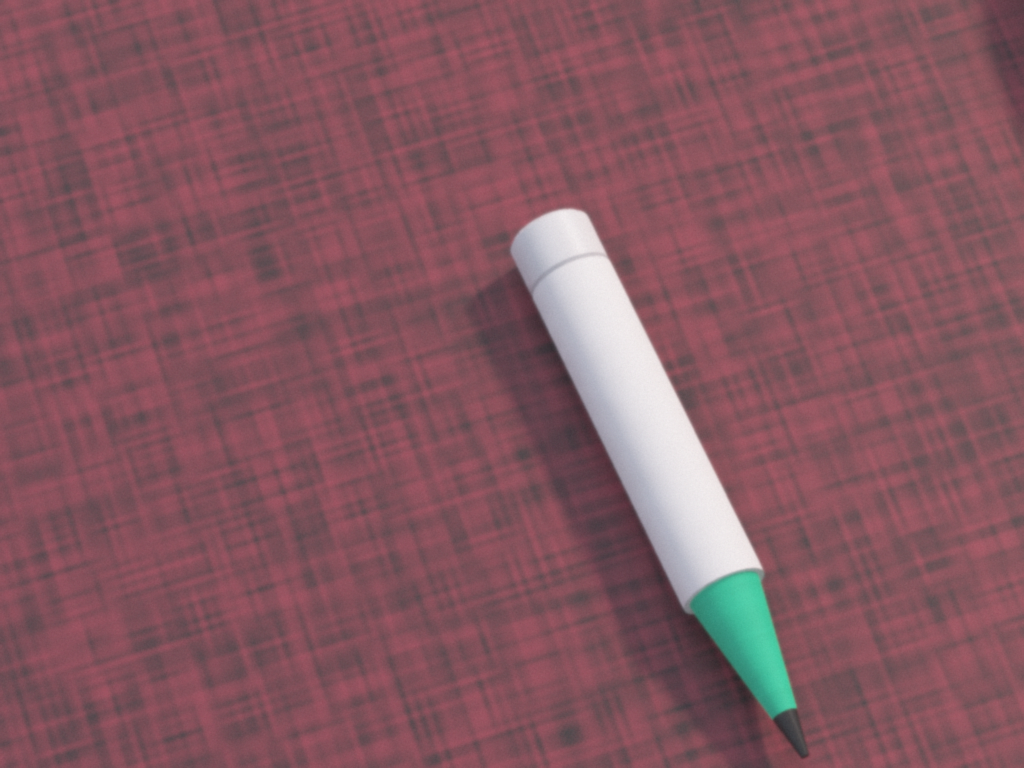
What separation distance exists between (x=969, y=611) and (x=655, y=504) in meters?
0.06

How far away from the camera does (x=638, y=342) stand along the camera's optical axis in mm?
776

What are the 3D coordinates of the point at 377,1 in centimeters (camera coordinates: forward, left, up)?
(82.5, 2.7, 7.8)

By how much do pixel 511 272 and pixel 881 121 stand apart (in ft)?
0.27

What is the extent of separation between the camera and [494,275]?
2.619 feet

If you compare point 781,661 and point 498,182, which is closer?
point 781,661

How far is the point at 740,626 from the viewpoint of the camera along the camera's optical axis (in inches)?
29.61

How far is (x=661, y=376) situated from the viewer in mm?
774

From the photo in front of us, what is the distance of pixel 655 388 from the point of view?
771 millimetres

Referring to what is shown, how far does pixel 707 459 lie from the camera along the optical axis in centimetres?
76.9

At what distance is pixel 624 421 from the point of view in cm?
76.8

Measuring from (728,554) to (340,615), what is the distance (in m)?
0.07

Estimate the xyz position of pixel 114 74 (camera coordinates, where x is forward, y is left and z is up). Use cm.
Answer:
(81.8, 8.0, 6.2)

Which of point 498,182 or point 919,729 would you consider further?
point 498,182

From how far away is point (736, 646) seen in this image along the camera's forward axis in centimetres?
75.2

